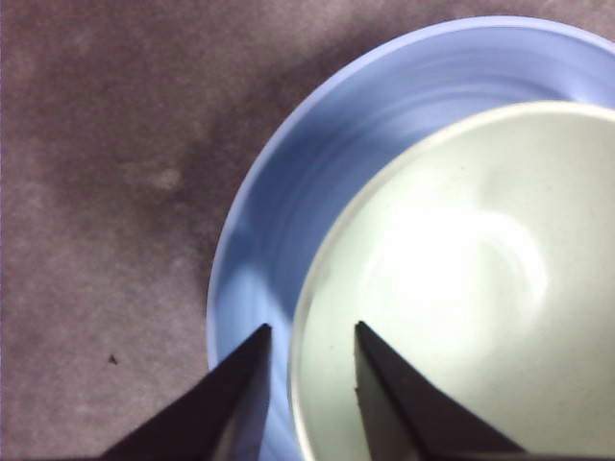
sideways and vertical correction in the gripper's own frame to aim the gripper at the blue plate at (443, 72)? Move 4.4 centimeters right and 6.9 centimeters up.
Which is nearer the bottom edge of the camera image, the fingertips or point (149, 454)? Point (149, 454) is closer to the bottom edge than the fingertips.
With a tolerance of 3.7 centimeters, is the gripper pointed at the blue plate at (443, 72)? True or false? False
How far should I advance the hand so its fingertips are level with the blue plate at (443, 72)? It's 5.8 centimeters.
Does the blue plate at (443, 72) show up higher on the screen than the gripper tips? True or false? True.
